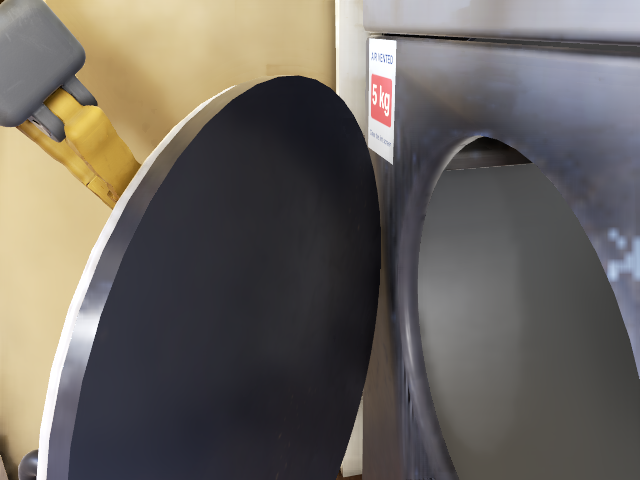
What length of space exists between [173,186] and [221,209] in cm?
4.3

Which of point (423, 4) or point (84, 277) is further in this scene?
point (423, 4)

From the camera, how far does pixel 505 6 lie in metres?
0.307

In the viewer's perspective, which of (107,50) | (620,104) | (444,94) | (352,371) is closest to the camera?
(620,104)

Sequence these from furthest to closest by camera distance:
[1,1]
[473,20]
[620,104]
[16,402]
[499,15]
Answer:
1. [16,402]
2. [473,20]
3. [499,15]
4. [620,104]
5. [1,1]

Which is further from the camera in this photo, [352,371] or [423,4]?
[352,371]

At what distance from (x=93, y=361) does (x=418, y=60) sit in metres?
0.346

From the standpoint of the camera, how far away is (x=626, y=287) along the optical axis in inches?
9.51

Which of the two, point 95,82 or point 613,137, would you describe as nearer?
point 613,137

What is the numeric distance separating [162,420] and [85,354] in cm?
6.8

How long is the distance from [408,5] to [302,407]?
1.114ft

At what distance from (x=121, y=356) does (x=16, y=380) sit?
0.581 meters

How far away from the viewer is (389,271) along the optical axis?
0.582m

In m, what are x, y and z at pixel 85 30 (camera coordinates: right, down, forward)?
(-0.251, -0.225, 0.582)

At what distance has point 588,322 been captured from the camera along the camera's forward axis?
0.682 meters

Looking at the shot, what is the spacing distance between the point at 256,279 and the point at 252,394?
0.078 m

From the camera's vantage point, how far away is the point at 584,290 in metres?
0.684

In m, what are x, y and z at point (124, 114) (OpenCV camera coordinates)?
(-0.223, -0.143, 0.620)

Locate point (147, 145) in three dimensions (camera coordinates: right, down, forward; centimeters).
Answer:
(-20.3, -11.1, 63.8)

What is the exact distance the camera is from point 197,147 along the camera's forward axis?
268 millimetres

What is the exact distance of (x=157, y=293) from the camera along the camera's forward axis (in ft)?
0.839

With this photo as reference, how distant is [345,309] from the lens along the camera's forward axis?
0.500 m

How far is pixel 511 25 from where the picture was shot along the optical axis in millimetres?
303
